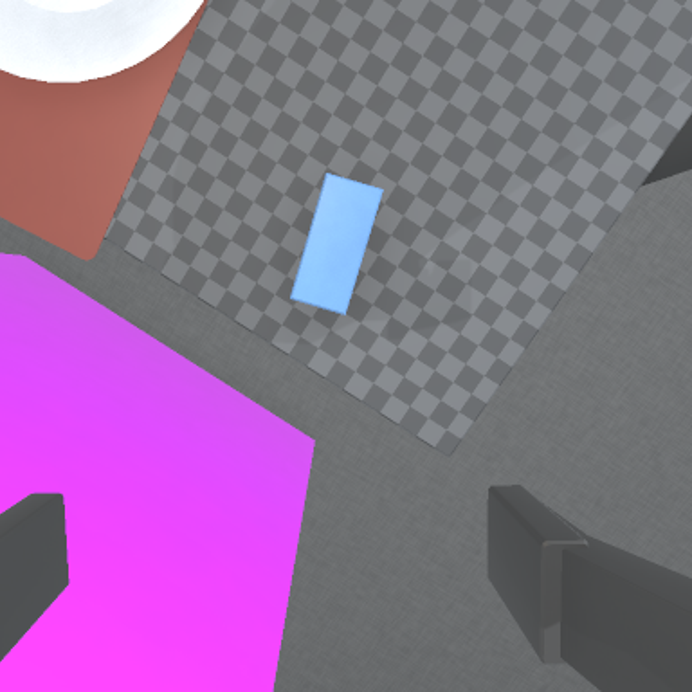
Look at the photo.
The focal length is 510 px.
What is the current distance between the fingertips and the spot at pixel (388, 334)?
roughly 30 cm
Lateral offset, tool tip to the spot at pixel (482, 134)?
14 cm right
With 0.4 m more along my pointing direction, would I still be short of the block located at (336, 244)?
no
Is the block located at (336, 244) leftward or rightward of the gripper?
right
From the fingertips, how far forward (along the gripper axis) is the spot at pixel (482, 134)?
roughly 29 cm
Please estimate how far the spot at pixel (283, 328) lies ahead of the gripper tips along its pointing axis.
roughly 30 cm
